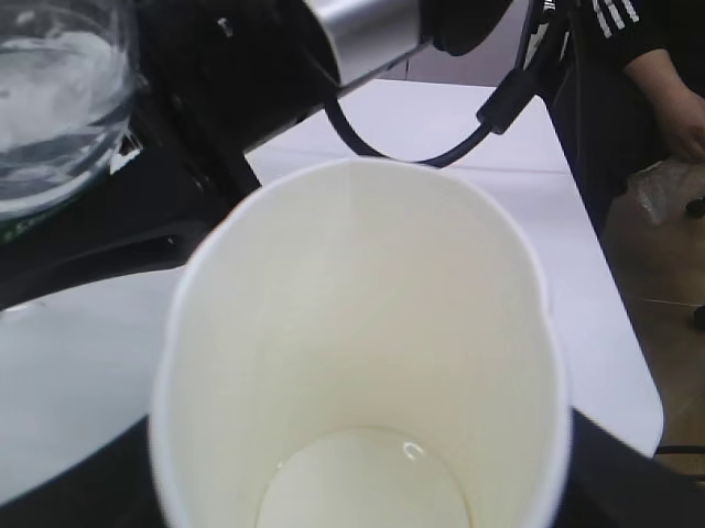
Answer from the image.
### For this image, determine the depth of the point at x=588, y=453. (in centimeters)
7.5 centimeters

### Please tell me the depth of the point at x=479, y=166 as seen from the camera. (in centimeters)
41.4 centimeters

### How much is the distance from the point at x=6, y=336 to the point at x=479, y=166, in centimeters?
32.1 centimeters

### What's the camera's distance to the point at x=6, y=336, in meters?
0.264 meters

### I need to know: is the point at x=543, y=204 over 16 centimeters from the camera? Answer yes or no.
yes

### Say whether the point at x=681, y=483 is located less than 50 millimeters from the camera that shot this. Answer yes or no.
no

